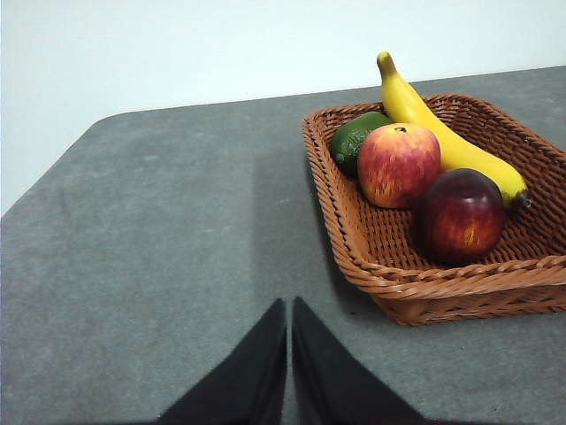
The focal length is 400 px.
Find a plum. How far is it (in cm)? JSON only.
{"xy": [460, 215], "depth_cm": 26.4}
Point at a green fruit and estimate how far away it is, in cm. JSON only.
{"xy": [355, 136], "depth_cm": 38.7}
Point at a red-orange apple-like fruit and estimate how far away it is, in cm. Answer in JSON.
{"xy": [398, 163], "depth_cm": 32.2}
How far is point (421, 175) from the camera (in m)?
0.324
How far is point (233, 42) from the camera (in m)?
0.661
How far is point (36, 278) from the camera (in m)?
0.336
